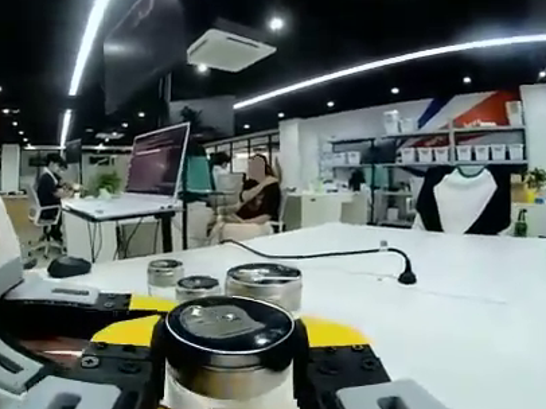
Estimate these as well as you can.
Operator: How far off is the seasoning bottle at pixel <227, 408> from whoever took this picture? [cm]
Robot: About 8.9cm
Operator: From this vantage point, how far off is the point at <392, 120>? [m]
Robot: About 4.970m
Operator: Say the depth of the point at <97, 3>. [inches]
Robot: About 65.4in
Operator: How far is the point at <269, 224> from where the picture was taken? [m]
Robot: About 2.520m
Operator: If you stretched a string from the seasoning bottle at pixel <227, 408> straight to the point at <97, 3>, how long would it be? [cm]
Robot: About 283.7cm
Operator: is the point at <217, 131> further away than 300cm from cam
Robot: Nope
